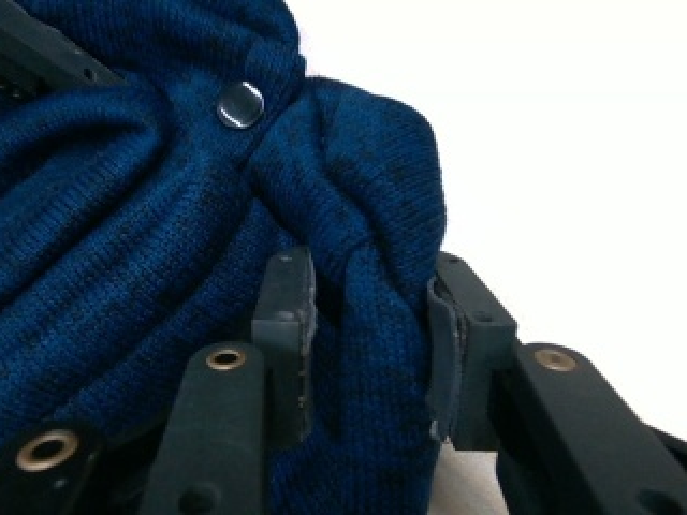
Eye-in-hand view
The distance between the lens and point 393,159 is ninety millimetres.
The distance from the camera to point 462,329 is seventy-five millimetres.
Seen from the camera, point 445,37 lies at a depth of one hundred forty-three millimetres.
The vector from point 275,316 to point 65,179 has a length of fifty-four millimetres.
In this image, the depth of point 65,179 is roughly ninety millimetres.
